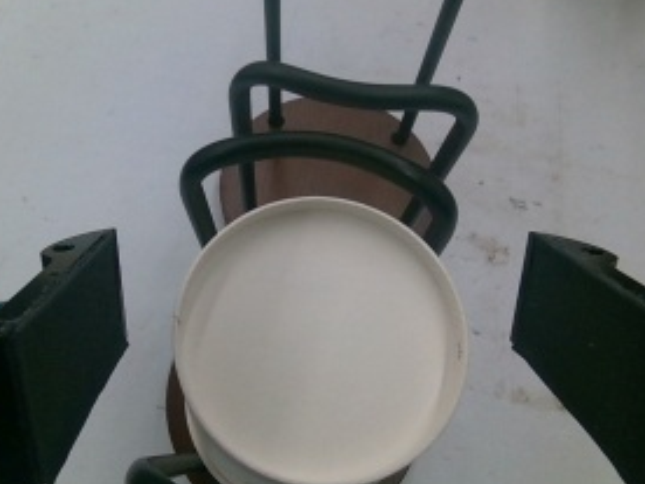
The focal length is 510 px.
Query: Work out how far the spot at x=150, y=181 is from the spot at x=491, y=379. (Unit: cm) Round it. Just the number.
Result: 19
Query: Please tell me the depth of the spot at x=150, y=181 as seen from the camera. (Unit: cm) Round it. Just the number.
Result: 26
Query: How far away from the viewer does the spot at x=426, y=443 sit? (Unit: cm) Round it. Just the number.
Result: 9
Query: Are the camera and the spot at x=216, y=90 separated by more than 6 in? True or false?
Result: true
